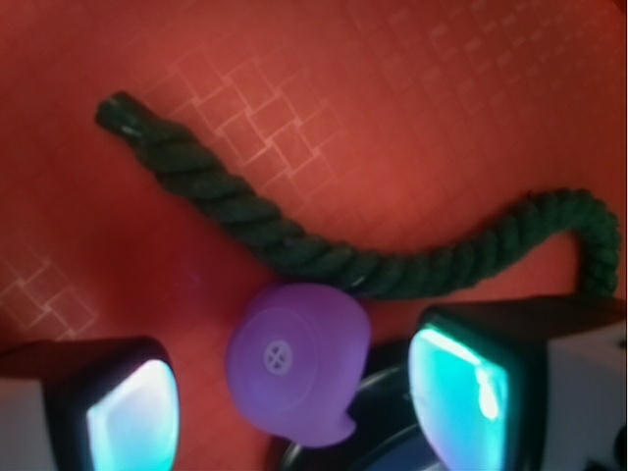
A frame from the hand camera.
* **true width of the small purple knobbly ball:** 2.9 cm.
